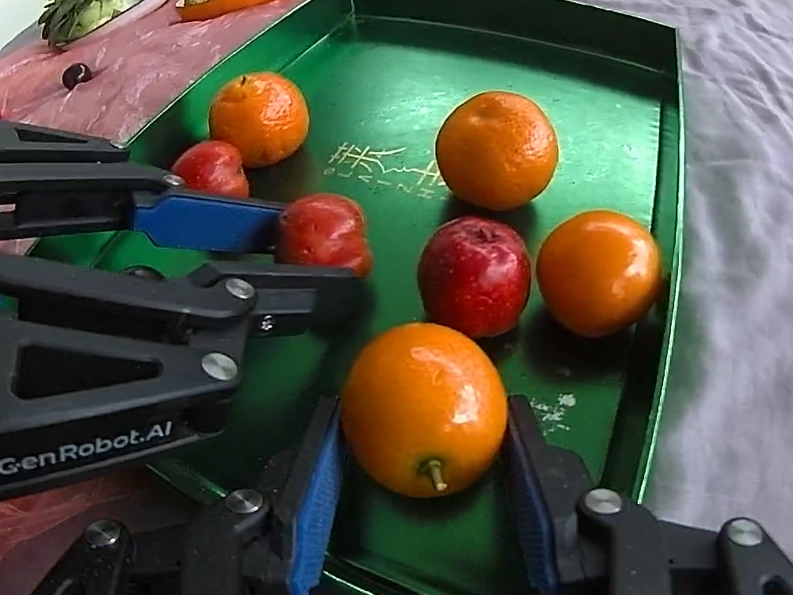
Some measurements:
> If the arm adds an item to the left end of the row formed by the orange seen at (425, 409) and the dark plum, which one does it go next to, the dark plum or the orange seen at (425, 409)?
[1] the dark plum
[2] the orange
1
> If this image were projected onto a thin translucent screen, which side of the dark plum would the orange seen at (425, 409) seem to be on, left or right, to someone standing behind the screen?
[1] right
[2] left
2
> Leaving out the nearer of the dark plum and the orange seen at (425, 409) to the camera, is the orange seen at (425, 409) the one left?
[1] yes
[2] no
2
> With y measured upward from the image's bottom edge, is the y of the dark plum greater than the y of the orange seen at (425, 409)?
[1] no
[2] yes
2
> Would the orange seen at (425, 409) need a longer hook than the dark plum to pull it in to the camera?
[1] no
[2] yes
1
